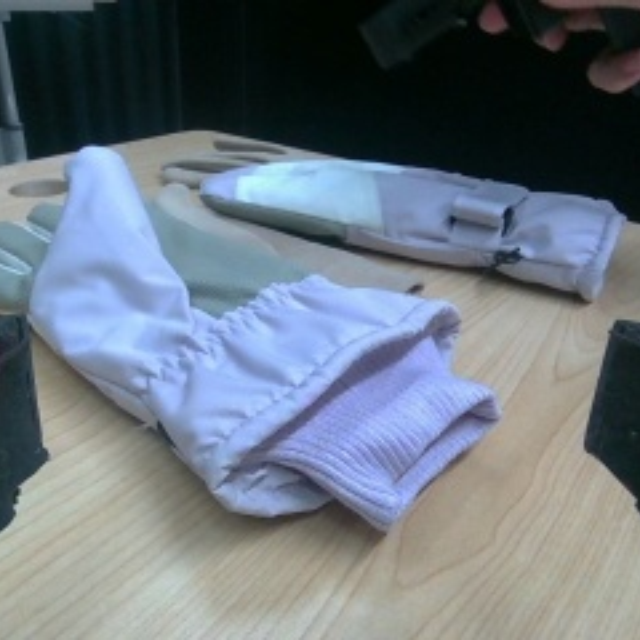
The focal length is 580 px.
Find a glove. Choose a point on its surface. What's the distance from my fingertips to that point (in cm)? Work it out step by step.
Where the fingertips would meet: pixel (308, 358), depth ≈ 11.4 cm
Glove: pixel (433, 217), depth ≈ 31.6 cm
Ahead = object depth - fingertip depth = 31.6 - 11.4 = 20.2 cm
Right of the fingertips ≈ 8.6 cm
Down from the fingertips ≈ -6.4 cm
Straight-line distance = √(ahead² + right² + down²) = √(20.2² + 8.6² + (-6.4)²) = 22.9 cm
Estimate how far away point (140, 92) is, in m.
1.524
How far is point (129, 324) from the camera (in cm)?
21.2
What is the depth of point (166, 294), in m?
0.217
